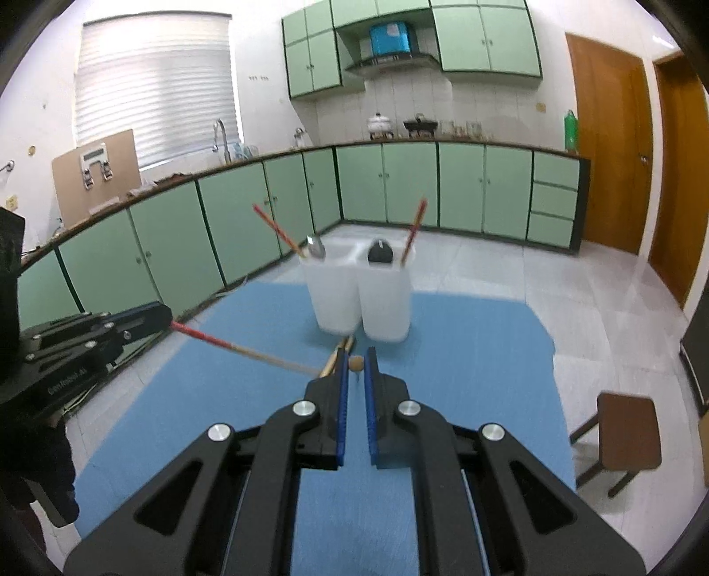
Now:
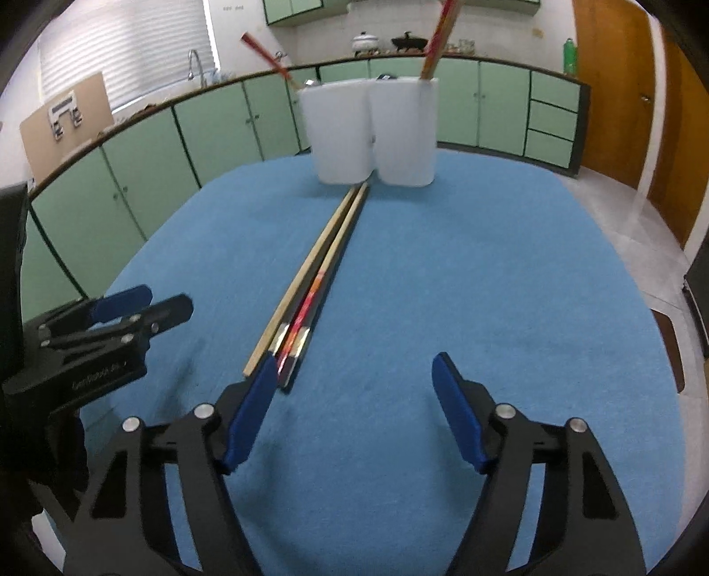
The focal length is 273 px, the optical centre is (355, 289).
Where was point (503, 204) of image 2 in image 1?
[458, 360]
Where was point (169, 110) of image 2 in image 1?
[193, 183]
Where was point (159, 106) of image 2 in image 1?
[184, 178]
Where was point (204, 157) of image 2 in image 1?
[223, 234]
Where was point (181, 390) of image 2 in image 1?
hidden
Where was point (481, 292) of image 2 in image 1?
hidden
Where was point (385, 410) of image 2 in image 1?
[339, 510]
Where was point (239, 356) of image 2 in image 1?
hidden
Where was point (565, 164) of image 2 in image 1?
[566, 244]
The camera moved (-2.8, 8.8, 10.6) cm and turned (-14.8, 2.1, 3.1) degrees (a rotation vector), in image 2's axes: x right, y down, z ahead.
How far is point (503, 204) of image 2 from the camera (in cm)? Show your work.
Match in image 1: (458, 360)
Lens distortion: too large to triangulate
Depth by eye ≈ 24.8 cm
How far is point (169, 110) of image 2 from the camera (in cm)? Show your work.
Match in image 1: (193, 183)
Lens distortion: too large to triangulate
Depth by eye ≈ 91.0 cm
